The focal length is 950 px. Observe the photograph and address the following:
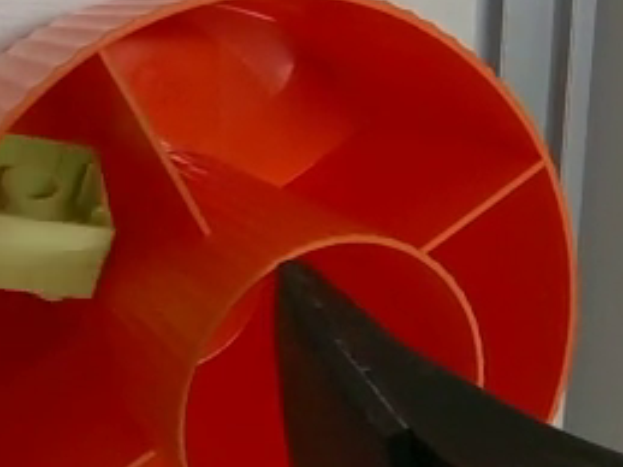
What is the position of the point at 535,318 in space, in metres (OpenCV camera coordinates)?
(0.052, 0.020, 0.237)

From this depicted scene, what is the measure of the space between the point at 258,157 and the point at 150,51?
0.146 feet

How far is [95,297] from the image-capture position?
0.197m

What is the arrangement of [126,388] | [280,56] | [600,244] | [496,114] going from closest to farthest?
[126,388]
[496,114]
[280,56]
[600,244]

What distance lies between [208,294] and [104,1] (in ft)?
0.390

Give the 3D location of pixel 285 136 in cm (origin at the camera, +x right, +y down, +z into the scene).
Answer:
(-0.8, -2.8, 27.2)

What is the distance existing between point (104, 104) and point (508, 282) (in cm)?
11.0

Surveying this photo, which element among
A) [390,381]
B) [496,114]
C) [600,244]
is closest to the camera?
[390,381]

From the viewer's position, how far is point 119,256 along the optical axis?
7.68 inches

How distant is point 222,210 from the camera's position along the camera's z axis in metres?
0.191

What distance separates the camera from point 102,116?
0.186m

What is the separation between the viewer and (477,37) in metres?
0.323

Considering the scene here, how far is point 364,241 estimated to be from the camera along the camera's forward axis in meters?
0.174

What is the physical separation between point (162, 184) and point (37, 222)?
1.02 inches

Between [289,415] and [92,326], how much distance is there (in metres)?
0.080

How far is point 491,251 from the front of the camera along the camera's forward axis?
23.7cm

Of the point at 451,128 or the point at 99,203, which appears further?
the point at 451,128

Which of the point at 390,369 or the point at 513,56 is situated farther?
the point at 513,56

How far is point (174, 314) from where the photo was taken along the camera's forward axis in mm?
175

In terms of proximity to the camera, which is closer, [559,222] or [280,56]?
[559,222]

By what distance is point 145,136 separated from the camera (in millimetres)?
176

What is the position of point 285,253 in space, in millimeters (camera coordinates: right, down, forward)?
(-5, 3, 168)

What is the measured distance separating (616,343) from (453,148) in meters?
0.186
